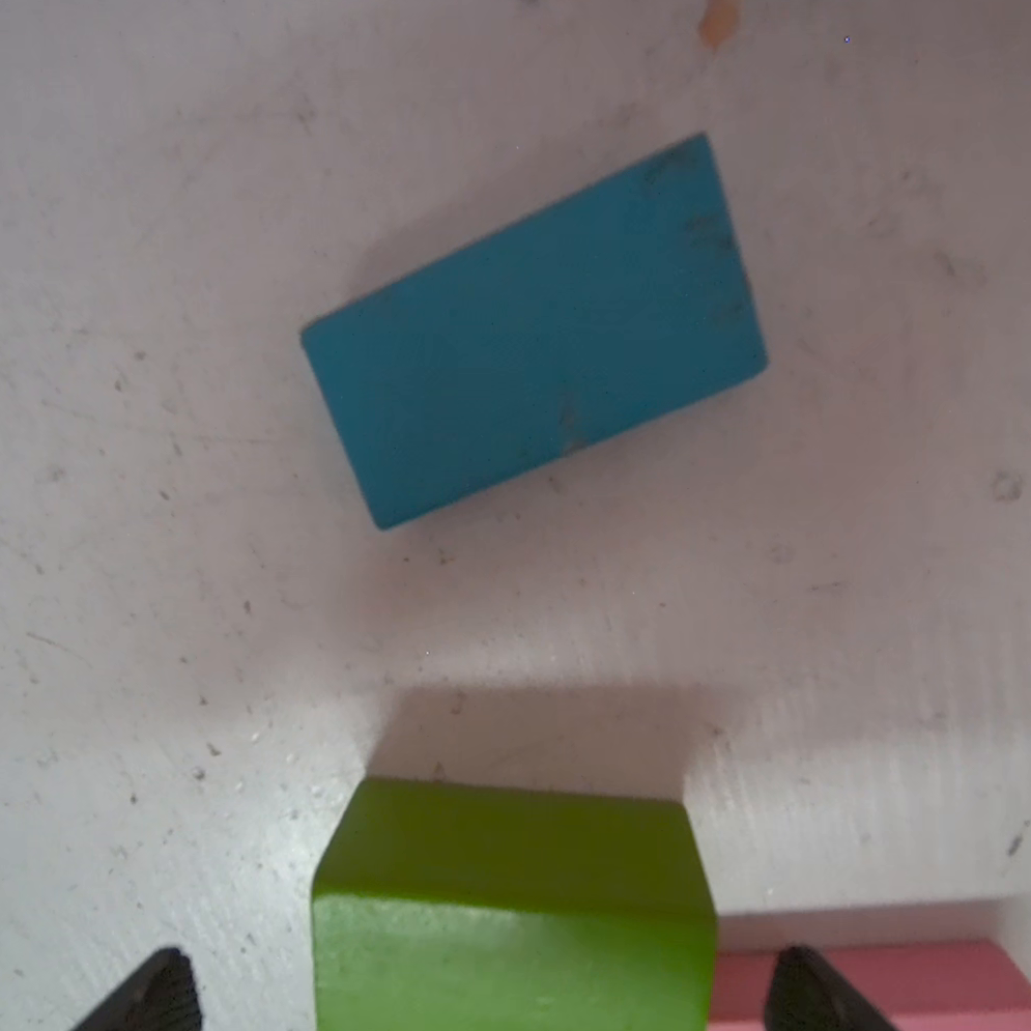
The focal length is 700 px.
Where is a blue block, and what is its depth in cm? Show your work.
Location: (536, 331)
Edge pixels: (332, 419), (740, 250)
Size in pixels = √((740 - 332)² + (419 - 250)²) = 442 px
Real size ≈ 6.0 cm
Distance = focal length · real size / size in pixels = 700 · 6.0 / 442 = 9.5 cm
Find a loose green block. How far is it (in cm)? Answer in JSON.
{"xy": [510, 938], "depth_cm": 10.7}
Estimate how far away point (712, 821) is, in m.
0.129
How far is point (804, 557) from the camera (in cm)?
11.4
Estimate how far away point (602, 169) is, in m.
0.104
